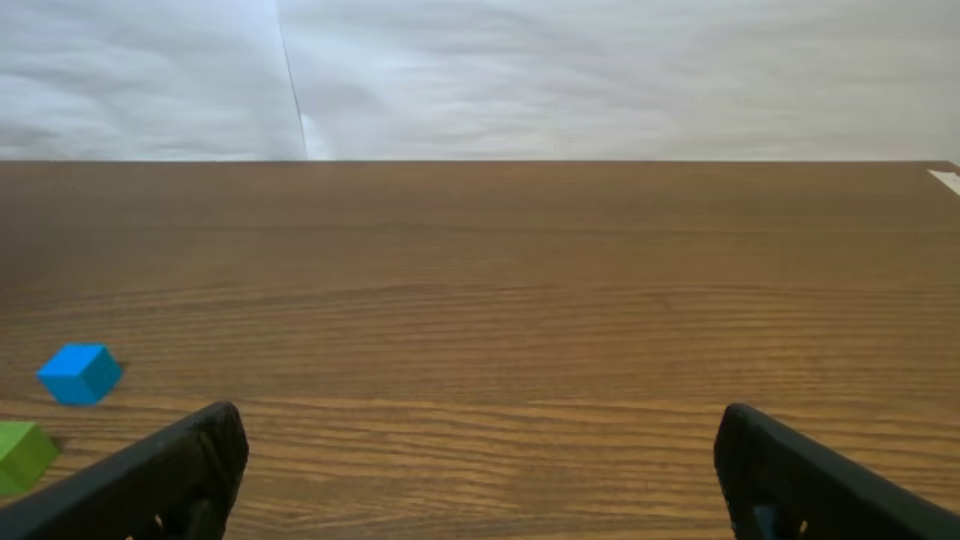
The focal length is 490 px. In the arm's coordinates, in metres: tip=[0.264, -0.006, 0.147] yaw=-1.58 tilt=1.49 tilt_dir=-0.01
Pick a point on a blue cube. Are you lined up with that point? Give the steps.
Blue cube: at (80, 372)
Going straight down, the gripper lands: below the picture
Gap right in the picture ≈ -0.245 m
Gap up in the picture ≈ 0.143 m
Picture right, in the arm's axes = (cos(yaw), sin(yaw)) = (cos(-1.58), sin(-1.58)) = (-0.009, -1.000)
Picture up, in the arm's axes = (-sin(yaw), cos(yaw)) = (1.000, -0.009)
Move = gap right · picture right + gap up · picture up = -0.245 · (-0.009, -1.000) + 0.143 · (1.000, -0.009) = (0.145, 0.244) m
New position = tip + move = (0.264, -0.006) + (0.145, 0.244) = (0.409, 0.238) m
Distance to move = √(0.145² + 0.244²) = 0.284 m
Lined up (within 0.02 m)? 0.284 ≥ 0.02, so no
